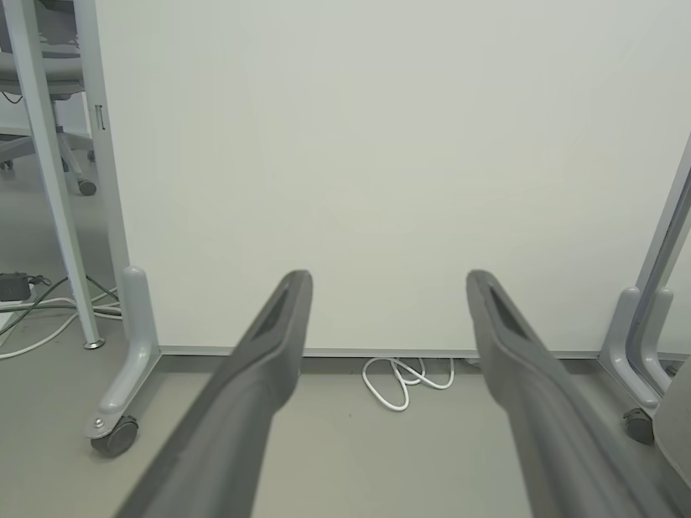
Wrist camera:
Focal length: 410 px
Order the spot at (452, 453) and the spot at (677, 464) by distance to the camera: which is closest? The spot at (677, 464)
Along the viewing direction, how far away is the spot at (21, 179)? Around 221.6 centimeters
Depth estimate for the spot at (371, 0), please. Around 58.9 centimeters
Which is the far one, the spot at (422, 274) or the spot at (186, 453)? The spot at (422, 274)
